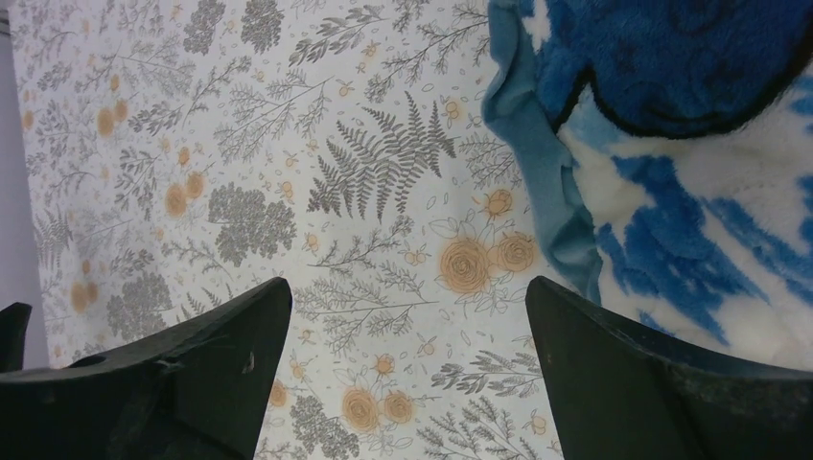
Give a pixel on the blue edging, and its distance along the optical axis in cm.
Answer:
(537,153), 20.9 cm
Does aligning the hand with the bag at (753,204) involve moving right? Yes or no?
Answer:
can't see any bag
